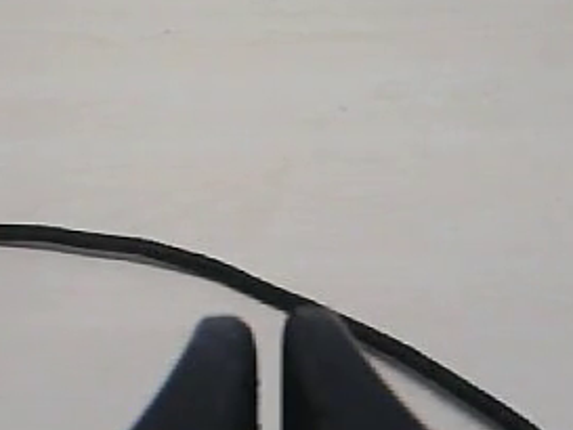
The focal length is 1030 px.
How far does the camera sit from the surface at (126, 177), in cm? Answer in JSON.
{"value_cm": 44.2}
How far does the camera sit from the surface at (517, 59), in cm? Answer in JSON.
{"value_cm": 54.9}
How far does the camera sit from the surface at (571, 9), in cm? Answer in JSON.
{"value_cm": 60.2}
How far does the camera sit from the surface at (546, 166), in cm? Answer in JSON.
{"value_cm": 47.3}
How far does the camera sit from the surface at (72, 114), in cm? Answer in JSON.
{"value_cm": 47.6}
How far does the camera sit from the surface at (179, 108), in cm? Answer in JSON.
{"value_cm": 48.8}
